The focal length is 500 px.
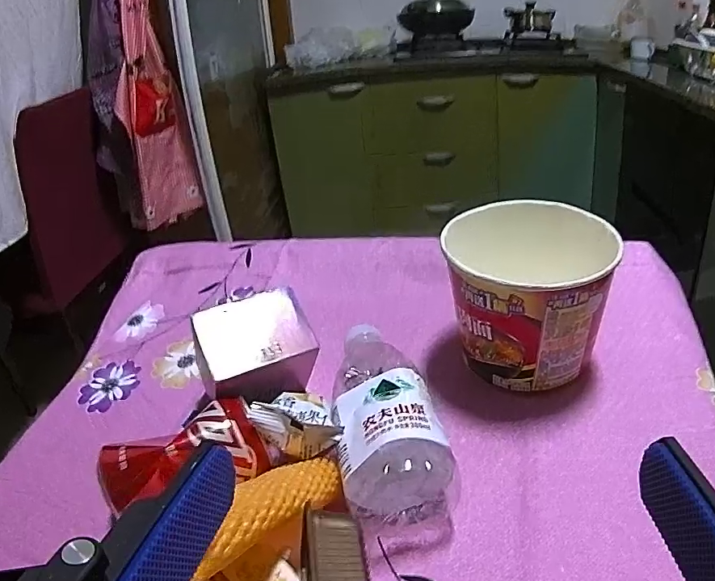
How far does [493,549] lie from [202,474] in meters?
0.216

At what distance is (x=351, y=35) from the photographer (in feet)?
6.327

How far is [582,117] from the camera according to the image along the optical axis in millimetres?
1677

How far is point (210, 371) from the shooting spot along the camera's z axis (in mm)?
308

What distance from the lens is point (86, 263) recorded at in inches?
52.47

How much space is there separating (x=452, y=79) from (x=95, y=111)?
1218 mm

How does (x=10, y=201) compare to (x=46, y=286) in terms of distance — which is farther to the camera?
(x=46, y=286)

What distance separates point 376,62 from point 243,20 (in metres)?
0.537

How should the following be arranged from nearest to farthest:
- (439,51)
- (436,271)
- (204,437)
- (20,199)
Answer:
1. (204,437)
2. (436,271)
3. (20,199)
4. (439,51)

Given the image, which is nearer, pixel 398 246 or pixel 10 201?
pixel 398 246

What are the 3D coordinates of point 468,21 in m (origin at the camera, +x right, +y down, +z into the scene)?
(0.409, -1.088, 1.762)

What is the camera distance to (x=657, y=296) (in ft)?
1.341

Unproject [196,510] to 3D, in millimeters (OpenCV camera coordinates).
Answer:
(-35, 45, 94)

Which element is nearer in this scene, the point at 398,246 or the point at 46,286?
the point at 398,246

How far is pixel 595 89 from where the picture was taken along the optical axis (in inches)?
63.39

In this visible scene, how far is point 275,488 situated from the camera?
0.774 ft

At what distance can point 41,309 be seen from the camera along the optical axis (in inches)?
47.63

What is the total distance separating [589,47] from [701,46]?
759 mm

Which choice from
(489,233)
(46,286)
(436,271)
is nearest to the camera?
(489,233)

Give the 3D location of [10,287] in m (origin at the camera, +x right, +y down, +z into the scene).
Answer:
(-1.028, -0.021, 1.207)

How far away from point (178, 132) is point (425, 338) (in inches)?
46.71

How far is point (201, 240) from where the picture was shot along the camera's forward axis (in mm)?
1558

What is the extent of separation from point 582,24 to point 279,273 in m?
2.153
